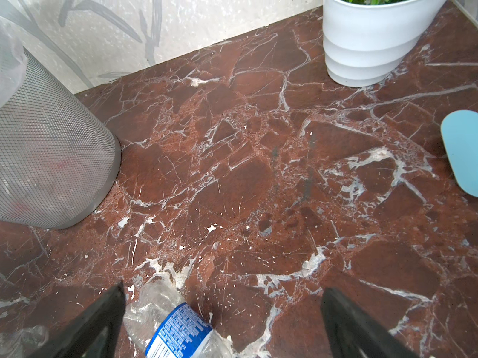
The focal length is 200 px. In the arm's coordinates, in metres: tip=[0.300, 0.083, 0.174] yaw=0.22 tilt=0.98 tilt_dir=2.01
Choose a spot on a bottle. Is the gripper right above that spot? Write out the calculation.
Bottle: pixel (166, 330)
Going straight down, the gripper lands at: (262, 293)
Gap right in the picture ≈ -0.090 m
Gap up in the picture ≈ -0.029 m
Picture right, in the arm's axes = (cos(yaw), sin(yaw)) = (cos(0.22), sin(0.22)) = (0.976, 0.218)
Picture up, in the arm's axes = (-sin(yaw), cos(yaw)) = (-0.218, 0.976)
Move = gap right * picture right + gap up * picture up = -0.090 * (0.976, 0.218) + (-0.029) * (-0.218, 0.976) = (-0.082, -0.048) m
Target = tip + move = (0.300, 0.083) + (-0.082, -0.048) = (0.218, 0.035) m
Length of the move = sqrt((-0.082)^2 + (-0.048)^2) = 0.095 m
Lined up (within 0.02 m)? 0.095 >= 0.02, so no
